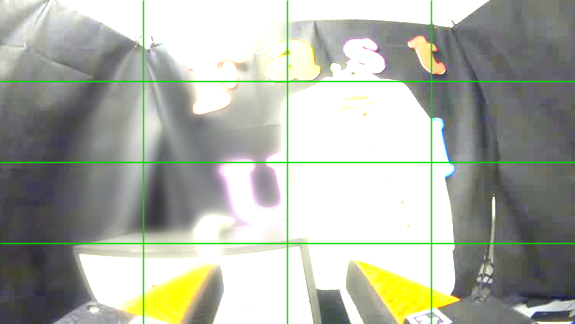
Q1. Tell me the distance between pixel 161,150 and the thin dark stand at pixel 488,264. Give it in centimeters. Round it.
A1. ~185 centimetres

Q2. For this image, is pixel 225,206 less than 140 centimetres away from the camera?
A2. yes

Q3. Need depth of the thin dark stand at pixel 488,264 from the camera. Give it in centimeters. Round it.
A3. ~99 centimetres

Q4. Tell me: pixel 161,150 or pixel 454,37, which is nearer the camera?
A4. pixel 161,150

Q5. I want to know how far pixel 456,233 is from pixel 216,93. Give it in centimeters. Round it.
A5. ~138 centimetres

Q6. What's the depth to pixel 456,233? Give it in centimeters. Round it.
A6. ~101 centimetres

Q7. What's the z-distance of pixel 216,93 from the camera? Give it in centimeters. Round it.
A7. ~105 centimetres

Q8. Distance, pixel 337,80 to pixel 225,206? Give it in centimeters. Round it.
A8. ~69 centimetres

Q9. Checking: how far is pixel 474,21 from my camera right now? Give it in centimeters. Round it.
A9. ~100 centimetres

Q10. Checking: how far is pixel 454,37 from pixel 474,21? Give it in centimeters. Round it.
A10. ~22 centimetres

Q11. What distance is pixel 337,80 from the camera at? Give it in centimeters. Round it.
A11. ~71 centimetres

